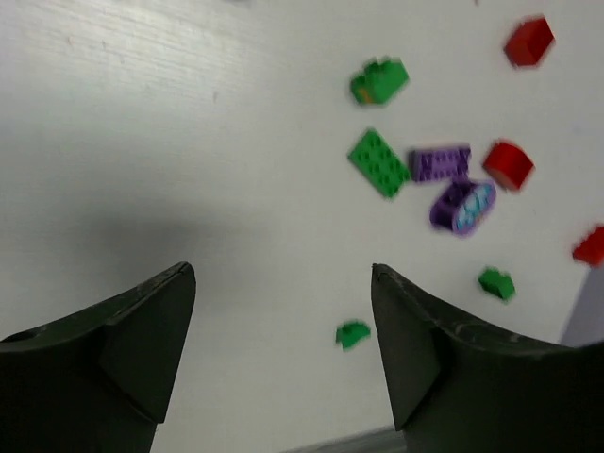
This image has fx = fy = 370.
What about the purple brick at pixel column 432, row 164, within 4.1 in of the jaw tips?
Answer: No.
